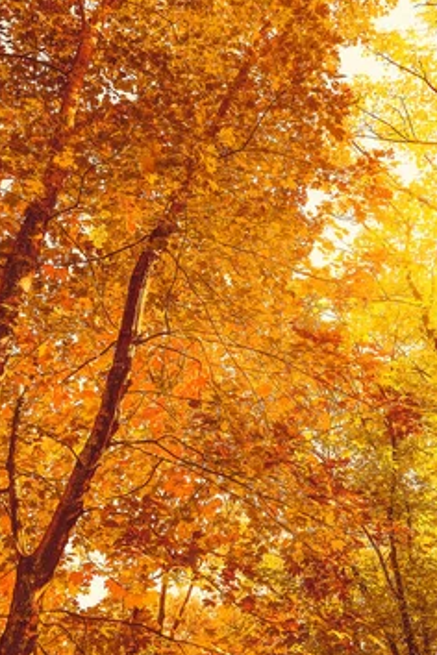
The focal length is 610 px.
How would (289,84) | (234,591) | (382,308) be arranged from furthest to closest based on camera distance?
(382,308) > (289,84) > (234,591)

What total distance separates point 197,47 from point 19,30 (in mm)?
1542

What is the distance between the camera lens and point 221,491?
181 inches

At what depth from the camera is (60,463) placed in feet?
18.0

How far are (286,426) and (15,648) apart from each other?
249cm

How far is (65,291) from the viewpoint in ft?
18.1

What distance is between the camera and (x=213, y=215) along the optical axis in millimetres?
5122

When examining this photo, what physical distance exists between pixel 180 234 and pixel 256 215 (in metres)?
0.71

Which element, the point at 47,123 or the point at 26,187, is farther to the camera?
the point at 47,123

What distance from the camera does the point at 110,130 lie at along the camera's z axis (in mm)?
5364

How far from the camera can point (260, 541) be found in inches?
203

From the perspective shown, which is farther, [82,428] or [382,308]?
[382,308]

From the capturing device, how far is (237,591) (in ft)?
15.0

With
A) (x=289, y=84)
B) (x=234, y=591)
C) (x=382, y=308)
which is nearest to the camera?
(x=234, y=591)

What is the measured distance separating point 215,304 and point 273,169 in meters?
1.42

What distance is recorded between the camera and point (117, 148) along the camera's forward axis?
541cm

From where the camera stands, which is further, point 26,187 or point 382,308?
point 382,308

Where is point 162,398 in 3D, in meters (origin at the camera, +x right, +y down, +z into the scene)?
(-0.51, 0.66, 5.66)

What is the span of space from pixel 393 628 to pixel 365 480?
267 centimetres

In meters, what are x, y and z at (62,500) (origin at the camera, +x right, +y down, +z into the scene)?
(-1.13, 1.27, 4.52)

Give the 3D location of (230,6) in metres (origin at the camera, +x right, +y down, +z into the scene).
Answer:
(0.14, -3.25, 6.23)

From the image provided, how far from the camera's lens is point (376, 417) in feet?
16.8

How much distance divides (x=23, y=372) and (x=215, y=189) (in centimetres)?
218
